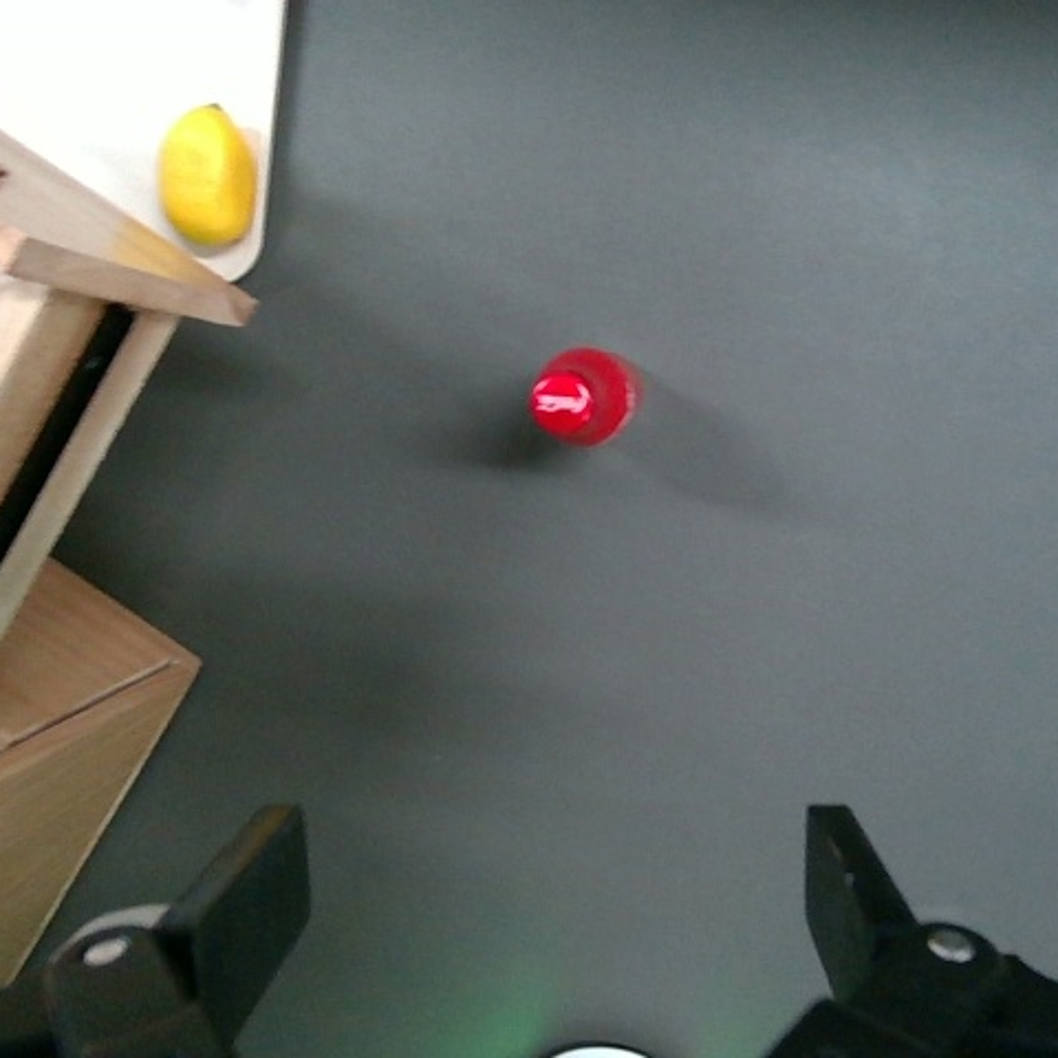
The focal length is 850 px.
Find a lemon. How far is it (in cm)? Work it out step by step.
Pixel: (208, 177)
Opposite edges: (207, 104), (207, 247)
Apparent size = 247 - 104 = 143 px
Real size ≈ 8.4 cm
Depth = focal length × real size / apparent size = 850 × 8.4 / 143 = 49.9 cm
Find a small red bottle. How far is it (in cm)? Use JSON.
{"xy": [585, 397], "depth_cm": 36.9}
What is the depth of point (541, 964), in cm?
64.5
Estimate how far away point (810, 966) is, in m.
0.626
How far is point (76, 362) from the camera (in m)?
0.329
